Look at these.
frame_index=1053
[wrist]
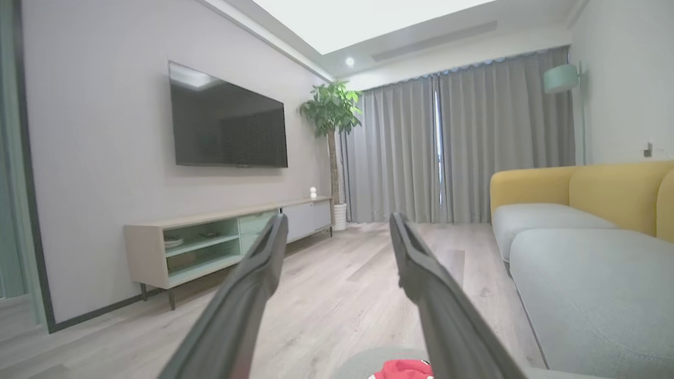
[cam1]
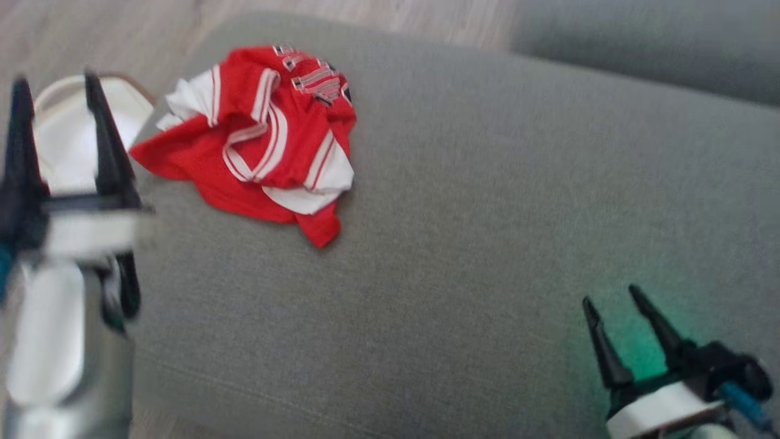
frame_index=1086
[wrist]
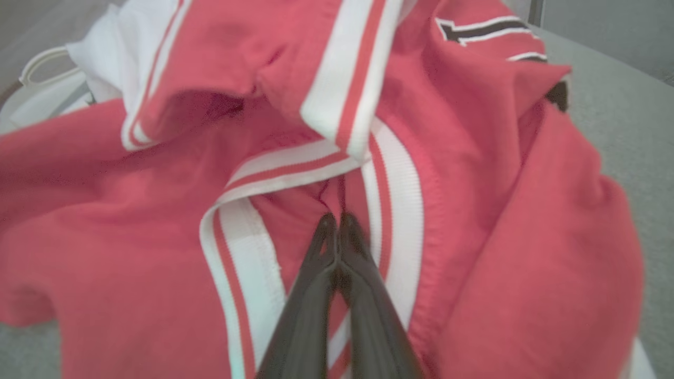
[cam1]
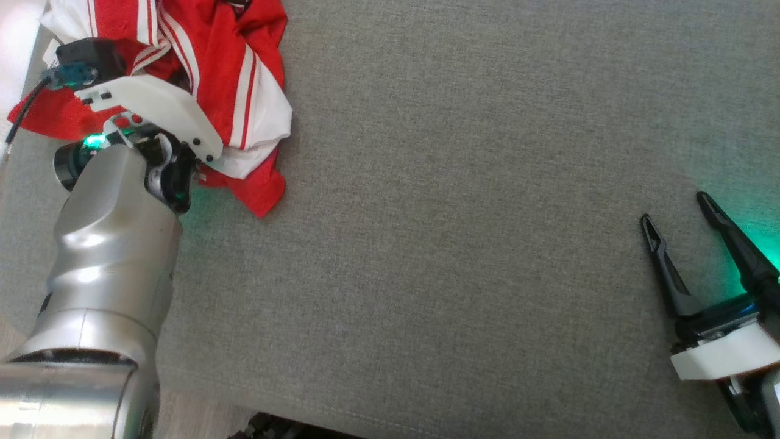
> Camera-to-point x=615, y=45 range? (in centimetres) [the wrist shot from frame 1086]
approx. 31 centimetres
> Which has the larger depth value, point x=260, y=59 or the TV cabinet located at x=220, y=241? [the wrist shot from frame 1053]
point x=260, y=59
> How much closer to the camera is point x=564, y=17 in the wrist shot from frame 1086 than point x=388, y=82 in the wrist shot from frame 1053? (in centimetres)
332 centimetres
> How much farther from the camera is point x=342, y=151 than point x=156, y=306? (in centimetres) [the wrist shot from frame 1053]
approx. 262 centimetres
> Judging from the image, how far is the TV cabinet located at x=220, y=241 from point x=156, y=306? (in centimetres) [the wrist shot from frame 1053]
approx. 53 centimetres
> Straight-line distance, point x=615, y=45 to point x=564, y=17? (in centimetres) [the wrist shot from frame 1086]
approx. 13 centimetres
